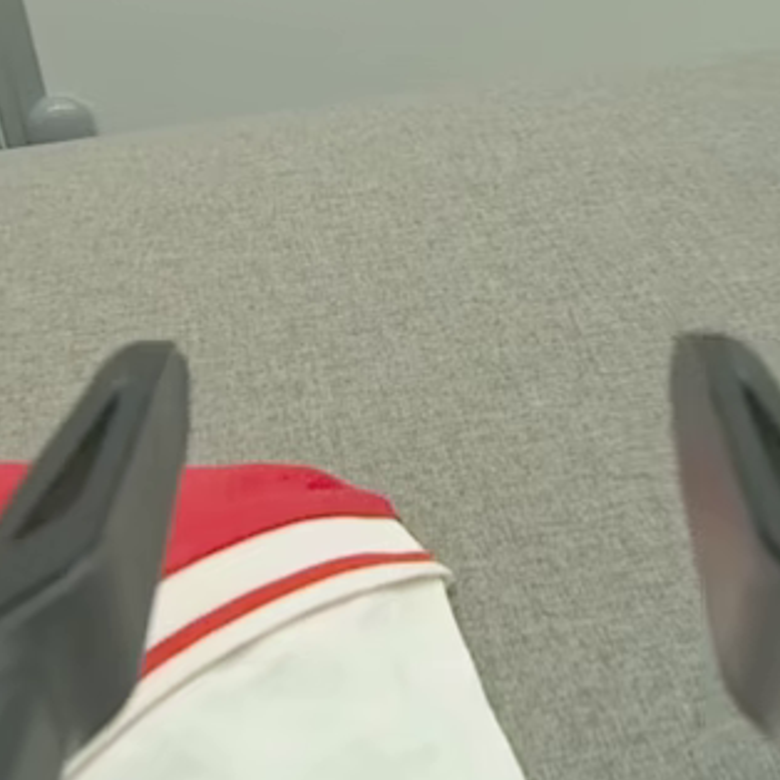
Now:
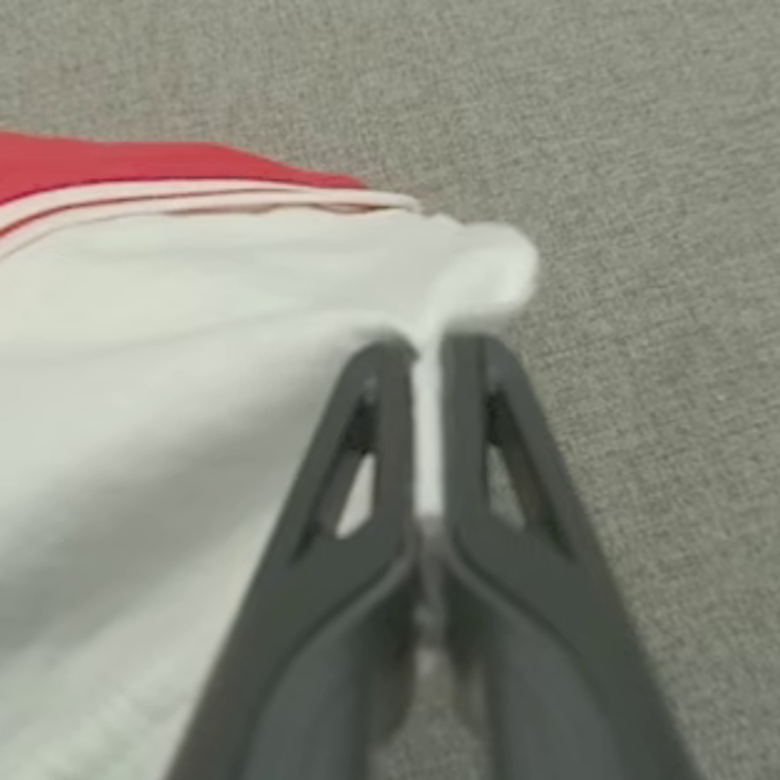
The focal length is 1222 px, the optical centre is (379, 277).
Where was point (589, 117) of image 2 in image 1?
[601, 595]
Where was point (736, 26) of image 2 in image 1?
hidden
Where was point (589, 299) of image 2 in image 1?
out of view
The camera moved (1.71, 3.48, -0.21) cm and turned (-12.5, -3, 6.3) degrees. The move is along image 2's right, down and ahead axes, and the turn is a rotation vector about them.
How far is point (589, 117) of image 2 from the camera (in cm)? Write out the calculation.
Match in image 1: (601, 595)
Lens distortion: small
Corrected for the turn = (601, 595) rotated by (12.5, 3, -6.3) degrees = (679, 295)
Parallax in y = 295 − 117 = 178 px
Pixels from centre = 295 − 277 = 18 px
Depth = (focal length × move down − pixels from centre × move ahead) / parallax = (1222 × 3.48 − 18 × (-0.21)) / 178 = (4252.56 − (-3.78)) / 178 = 4256.34 / 178 = 23.9 cm
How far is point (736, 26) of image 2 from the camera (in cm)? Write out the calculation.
Match in image 1: hidden, so can't triangulate
Depth ≈ 25.2 cm
